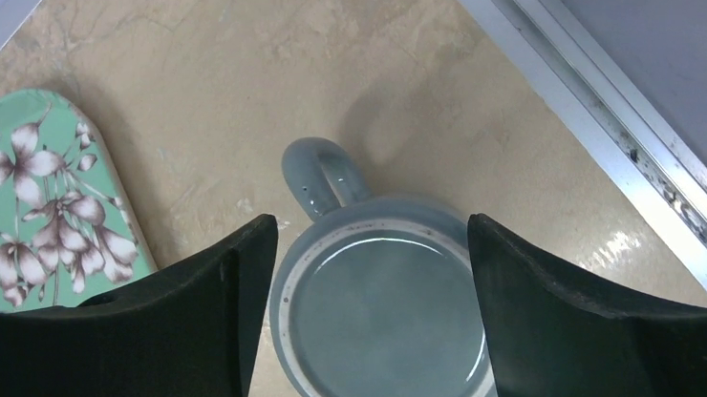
the handle located at (x=316, y=163) left-right offset - 25mm left.
TCP to the handle located at (x=316, y=163) along tool axis - 38mm.
gap fingertips the grey-blue mug located at (x=378, y=329) - 49mm.
